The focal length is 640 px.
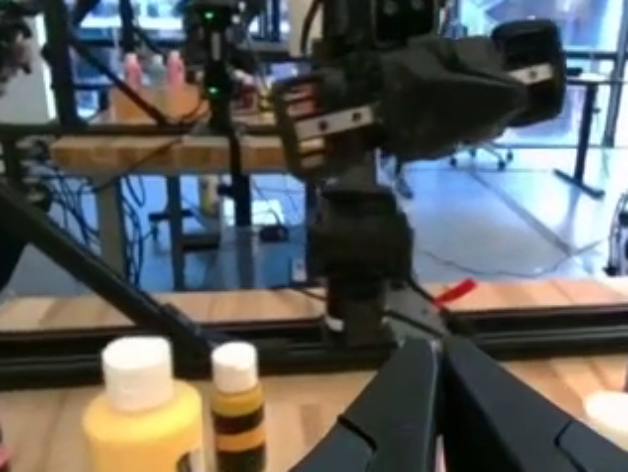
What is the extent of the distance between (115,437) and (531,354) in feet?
1.386

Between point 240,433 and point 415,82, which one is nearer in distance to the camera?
point 415,82

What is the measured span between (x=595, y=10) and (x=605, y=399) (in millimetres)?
4952

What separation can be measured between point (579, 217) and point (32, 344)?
356.1 cm

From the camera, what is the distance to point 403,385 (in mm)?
84

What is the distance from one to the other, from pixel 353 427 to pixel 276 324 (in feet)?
1.821

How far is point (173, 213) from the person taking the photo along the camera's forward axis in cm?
284.9

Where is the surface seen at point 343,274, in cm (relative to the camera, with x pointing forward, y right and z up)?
(55.6, 2.7, -3.3)

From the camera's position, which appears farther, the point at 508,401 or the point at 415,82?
the point at 415,82

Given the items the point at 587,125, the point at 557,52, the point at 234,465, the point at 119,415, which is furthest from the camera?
the point at 587,125

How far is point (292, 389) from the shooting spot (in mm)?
544

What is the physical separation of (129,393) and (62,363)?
314 millimetres

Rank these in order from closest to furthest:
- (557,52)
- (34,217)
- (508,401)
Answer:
(508,401) < (557,52) < (34,217)

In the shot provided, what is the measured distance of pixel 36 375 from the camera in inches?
21.62

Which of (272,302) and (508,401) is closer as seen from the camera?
(508,401)

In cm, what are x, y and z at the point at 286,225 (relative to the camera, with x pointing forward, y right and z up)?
(286.8, -11.0, 4.7)

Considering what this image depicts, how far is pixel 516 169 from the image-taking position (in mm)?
4715

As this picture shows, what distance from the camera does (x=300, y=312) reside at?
2.218 feet

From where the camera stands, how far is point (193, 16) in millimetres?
1421

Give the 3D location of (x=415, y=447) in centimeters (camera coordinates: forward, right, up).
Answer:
(6.6, 1.1, -2.2)

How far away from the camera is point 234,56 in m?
1.529

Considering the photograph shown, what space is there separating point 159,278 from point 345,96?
242.5 centimetres

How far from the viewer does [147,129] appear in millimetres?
1598
